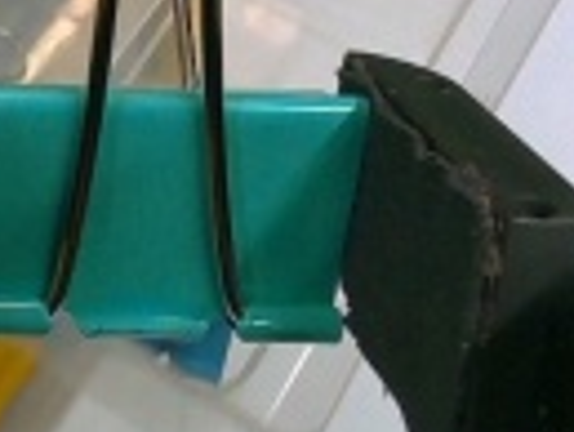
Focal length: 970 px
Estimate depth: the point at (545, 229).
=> In camera coordinates, the point at (545, 229) has a depth of 0.079 m.
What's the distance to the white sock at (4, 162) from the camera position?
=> I don't see a white sock.
